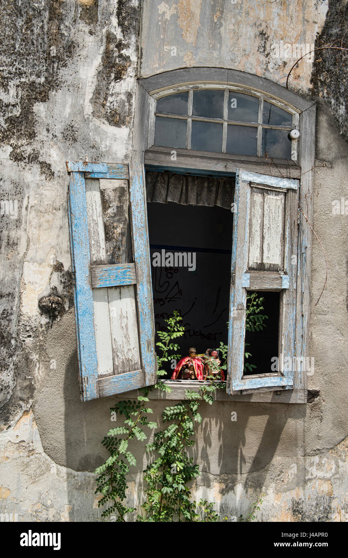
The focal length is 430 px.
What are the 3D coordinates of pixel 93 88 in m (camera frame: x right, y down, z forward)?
(-0.61, -1.44, 3.25)

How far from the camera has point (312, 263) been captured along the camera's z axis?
351 centimetres

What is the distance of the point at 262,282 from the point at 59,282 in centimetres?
152

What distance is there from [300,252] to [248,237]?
1.67 feet

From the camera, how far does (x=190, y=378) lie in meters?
3.59

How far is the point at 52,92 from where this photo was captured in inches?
126

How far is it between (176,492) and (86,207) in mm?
2179

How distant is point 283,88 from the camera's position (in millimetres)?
3482

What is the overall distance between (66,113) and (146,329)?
67.8 inches

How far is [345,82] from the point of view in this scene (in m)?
3.56

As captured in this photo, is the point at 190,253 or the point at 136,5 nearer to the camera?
the point at 136,5

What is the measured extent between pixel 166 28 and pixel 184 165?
3.50ft

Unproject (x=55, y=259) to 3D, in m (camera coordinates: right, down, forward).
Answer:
(-0.88, -0.14, 3.18)

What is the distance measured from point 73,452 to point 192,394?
0.98 meters

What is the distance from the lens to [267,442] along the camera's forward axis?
339 cm

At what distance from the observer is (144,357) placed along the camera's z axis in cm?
303

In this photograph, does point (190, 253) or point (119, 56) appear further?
point (190, 253)

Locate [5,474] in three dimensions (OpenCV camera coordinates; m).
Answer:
(-1.21, 1.41, 3.09)

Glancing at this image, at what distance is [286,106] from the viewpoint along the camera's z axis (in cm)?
351

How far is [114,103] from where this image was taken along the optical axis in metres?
3.27
